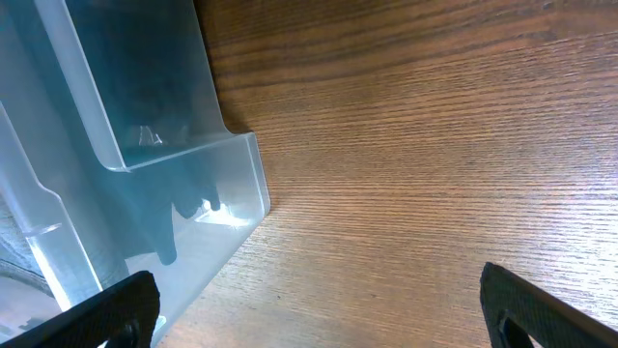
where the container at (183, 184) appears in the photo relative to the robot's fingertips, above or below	Above.
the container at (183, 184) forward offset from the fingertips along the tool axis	9.3 centimetres.
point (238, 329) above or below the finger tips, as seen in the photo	Below.
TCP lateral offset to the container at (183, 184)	Left by 7.3 centimetres.
